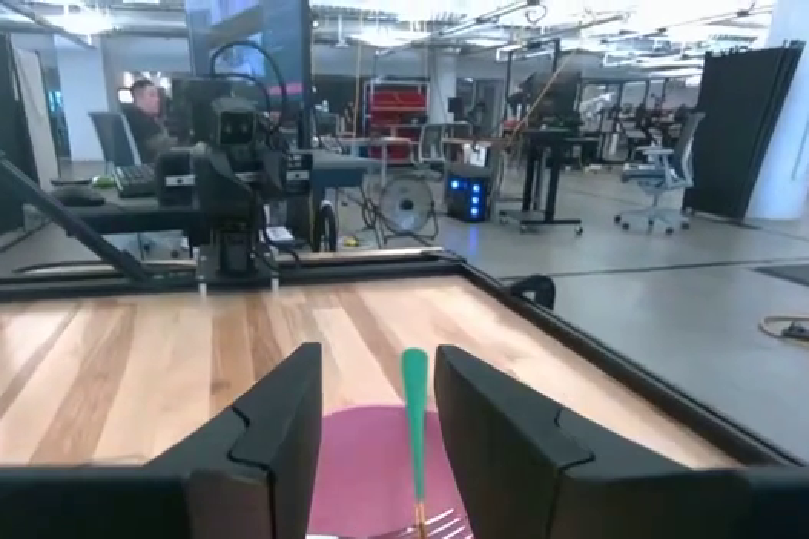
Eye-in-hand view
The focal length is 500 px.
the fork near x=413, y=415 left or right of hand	right
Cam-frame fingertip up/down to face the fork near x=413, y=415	down
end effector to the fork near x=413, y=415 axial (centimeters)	15.7
